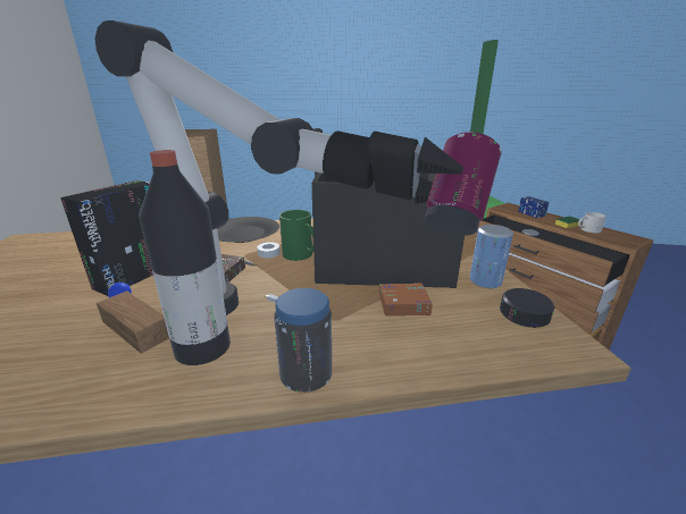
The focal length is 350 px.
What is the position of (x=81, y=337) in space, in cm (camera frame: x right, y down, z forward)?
(-44.5, 13.7, 59.6)

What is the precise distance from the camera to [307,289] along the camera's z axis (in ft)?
1.613

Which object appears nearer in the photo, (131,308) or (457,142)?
(457,142)

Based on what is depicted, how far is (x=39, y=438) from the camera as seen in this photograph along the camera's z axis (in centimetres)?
42.4

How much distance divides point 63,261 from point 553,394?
192.6 cm

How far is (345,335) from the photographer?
606 mm

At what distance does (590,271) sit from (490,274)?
103.8 centimetres

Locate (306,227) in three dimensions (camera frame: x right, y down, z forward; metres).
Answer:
(-0.086, -0.070, 0.831)

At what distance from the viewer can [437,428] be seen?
1470 millimetres

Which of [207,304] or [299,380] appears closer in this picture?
[299,380]

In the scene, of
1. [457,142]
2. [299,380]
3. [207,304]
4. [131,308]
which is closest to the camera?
[457,142]

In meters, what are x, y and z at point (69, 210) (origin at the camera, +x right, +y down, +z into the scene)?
(-0.511, -0.087, 0.652)

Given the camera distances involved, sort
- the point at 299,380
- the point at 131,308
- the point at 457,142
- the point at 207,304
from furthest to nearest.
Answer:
the point at 131,308 → the point at 207,304 → the point at 299,380 → the point at 457,142

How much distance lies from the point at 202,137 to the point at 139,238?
2.035 metres

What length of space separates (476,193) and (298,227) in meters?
0.493

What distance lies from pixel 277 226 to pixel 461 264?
0.519 m

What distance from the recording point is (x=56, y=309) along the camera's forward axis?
2.204 feet

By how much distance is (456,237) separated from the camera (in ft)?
2.301

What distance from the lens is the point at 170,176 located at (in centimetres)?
44.3

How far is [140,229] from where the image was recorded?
74.4 cm

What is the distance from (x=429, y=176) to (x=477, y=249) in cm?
35.9

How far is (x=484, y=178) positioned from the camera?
0.415 m
